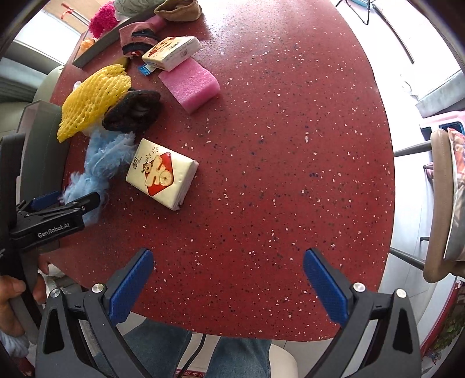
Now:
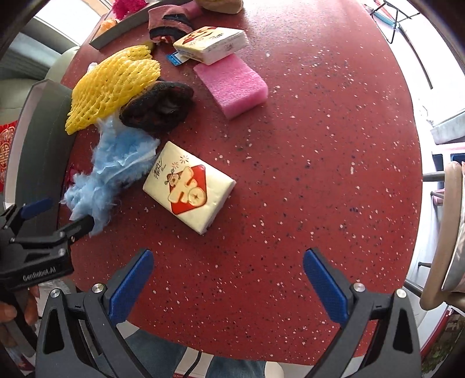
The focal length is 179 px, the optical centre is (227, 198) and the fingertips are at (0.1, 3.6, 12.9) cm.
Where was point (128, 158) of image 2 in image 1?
[111, 154]
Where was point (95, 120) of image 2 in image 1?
[82, 127]
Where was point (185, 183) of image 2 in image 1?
[156, 168]
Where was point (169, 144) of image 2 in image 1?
[143, 140]
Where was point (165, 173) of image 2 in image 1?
[141, 164]
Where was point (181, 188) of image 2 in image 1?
[154, 173]
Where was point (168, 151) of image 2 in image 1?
[142, 146]
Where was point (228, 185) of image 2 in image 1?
[189, 164]
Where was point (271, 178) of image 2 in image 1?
[229, 156]
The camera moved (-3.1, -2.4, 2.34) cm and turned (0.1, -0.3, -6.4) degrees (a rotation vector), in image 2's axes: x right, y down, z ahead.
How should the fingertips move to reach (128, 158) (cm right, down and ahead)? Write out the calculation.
Match in image 1: (111, 154)
Lens distortion: too large to triangulate
Estimated depth ≈ 13.2 cm
Right of the camera ≈ -8.4 cm
Down from the camera ≈ -3.4 cm
Offset = (right, down, depth) - fingertips = (-8.4, -3.4, 13.2) - (0.1, 3.6, 12.9) = (-8.5, -7.0, 0.3) cm
Is that point where the fingertips would close? no
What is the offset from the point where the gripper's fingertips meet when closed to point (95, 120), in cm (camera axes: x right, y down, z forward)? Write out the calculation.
Match in image 1: (82, 127)
Lens distortion: too large to triangulate
Estimated depth ≈ 12.1 cm
Right of the camera ≈ -12.3 cm
Down from the camera ≈ -7.3 cm
Offset = (right, down, depth) - fingertips = (-12.3, -7.3, 12.1) - (0.1, 3.6, 12.9) = (-12.4, -10.9, -0.8) cm
Is that point where the fingertips would close? no
